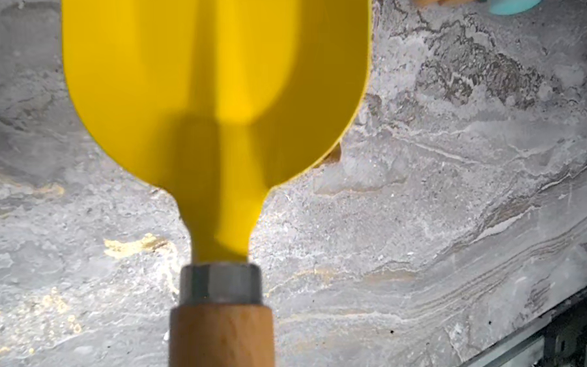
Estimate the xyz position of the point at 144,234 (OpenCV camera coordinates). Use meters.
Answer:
(-0.069, 0.022, 0.190)

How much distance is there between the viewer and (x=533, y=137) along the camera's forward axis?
0.347 meters

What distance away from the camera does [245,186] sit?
0.093 metres

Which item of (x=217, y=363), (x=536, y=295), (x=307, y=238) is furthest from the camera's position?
(x=536, y=295)

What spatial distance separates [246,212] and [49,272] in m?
0.124

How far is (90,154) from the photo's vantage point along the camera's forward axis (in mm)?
171

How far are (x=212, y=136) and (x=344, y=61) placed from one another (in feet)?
0.108

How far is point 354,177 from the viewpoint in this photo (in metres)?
0.255

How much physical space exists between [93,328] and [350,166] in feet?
0.508

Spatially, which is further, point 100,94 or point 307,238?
point 307,238

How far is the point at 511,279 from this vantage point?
1.204 ft

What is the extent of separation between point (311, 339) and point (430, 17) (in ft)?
0.611

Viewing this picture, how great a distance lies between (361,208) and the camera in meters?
0.263

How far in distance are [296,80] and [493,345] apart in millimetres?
346

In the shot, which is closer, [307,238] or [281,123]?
[281,123]

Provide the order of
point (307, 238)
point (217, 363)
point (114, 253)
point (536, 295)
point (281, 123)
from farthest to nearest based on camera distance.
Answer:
point (536, 295) > point (307, 238) > point (114, 253) > point (281, 123) > point (217, 363)

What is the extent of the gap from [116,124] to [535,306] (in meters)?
0.402

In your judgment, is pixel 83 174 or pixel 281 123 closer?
pixel 281 123

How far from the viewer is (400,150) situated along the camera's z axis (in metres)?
0.272

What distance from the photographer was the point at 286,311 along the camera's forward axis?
0.245m

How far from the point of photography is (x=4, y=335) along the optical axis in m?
0.162

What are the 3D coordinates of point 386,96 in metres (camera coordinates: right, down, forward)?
(0.050, -0.045, 0.259)

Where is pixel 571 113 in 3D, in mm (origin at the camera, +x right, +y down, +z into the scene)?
(206, -49, 369)
